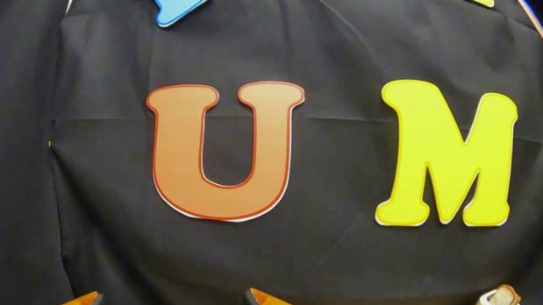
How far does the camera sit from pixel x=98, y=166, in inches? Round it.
Approximately 19 in.

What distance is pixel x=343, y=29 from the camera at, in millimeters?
Estimated at 458 mm.

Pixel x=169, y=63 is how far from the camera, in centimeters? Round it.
About 52 cm.

